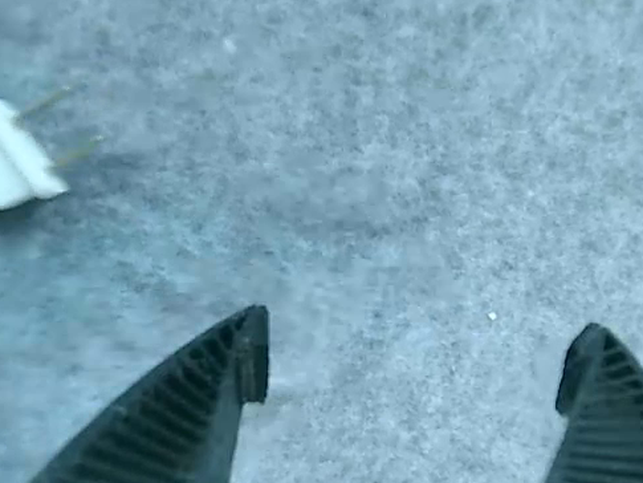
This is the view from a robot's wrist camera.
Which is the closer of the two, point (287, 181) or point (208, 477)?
point (208, 477)
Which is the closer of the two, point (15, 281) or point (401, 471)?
point (15, 281)
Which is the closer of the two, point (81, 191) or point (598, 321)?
point (81, 191)
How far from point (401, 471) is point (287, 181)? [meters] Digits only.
0.083
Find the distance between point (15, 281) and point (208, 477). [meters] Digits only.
0.078
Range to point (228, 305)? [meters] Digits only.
0.150
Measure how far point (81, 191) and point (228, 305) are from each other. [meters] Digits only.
0.044
